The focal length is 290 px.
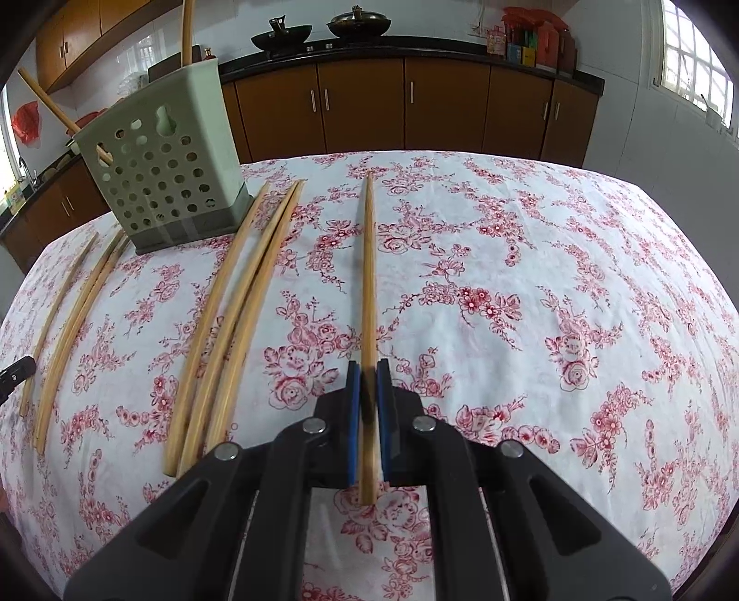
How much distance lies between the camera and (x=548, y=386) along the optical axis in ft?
0.390

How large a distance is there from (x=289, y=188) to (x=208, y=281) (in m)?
0.120

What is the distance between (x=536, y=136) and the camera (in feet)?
3.746

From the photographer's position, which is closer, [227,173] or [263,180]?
[227,173]

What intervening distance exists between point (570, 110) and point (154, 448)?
1.867 m

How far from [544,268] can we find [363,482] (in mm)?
177

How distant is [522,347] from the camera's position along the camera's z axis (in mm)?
134

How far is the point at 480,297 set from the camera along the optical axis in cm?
15.8

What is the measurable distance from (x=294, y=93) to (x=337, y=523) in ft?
4.503

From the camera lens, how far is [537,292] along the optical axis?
158 mm

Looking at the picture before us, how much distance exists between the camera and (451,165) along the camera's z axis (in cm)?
28.0

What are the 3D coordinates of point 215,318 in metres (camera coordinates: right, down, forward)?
(-0.093, 0.010, 0.156)

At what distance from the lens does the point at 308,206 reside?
229 millimetres

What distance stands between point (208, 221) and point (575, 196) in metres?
0.383

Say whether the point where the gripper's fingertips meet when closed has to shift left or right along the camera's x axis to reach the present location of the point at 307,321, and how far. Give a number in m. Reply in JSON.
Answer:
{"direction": "left", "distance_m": 0.034}

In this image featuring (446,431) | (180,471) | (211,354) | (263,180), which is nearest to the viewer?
(446,431)

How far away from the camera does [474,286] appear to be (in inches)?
6.46

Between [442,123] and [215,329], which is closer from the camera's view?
[215,329]

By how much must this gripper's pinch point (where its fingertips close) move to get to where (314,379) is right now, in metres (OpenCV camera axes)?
(-0.027, 0.000, 0.001)

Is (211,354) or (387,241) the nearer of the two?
(211,354)

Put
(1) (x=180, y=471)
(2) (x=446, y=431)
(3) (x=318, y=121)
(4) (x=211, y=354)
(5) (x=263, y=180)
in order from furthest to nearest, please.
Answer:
(3) (x=318, y=121)
(5) (x=263, y=180)
(4) (x=211, y=354)
(1) (x=180, y=471)
(2) (x=446, y=431)

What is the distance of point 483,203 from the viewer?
0.227 metres

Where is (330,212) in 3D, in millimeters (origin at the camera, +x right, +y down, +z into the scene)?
(-31, -72, 221)

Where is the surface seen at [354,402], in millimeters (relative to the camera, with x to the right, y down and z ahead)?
(-5, 33, 90)

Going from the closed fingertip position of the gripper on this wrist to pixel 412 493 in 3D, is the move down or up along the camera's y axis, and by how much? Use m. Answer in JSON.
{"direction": "down", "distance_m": 0.041}

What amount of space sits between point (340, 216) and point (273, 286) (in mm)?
84

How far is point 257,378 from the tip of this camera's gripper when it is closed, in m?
0.056
